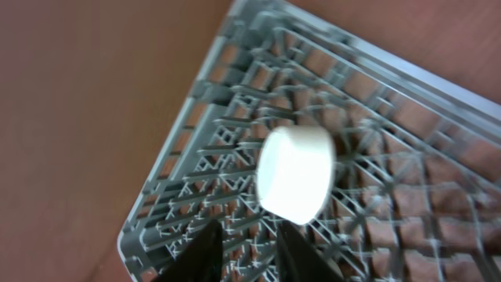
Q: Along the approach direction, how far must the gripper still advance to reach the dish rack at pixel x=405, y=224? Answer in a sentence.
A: Ignoring sideways offset, the dish rack at pixel x=405, y=224 is ahead of the fingertips along the gripper's pointing direction by 0.158 m.
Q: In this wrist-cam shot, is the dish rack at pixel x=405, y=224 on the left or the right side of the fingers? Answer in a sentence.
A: To reach the dish rack at pixel x=405, y=224, the hand has to go right.
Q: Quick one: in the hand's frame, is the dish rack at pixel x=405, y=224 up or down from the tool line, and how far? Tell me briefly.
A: Go 0.142 m down.
